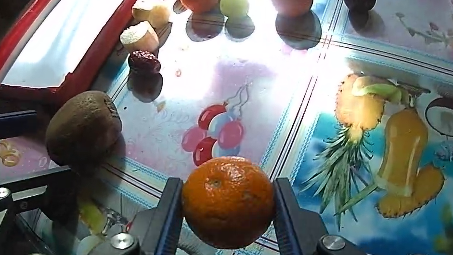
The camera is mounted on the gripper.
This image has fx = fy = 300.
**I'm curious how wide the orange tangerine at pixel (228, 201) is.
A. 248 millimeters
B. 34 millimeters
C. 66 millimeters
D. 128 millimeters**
B

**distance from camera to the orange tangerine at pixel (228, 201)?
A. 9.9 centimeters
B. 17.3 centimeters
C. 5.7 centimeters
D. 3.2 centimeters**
A

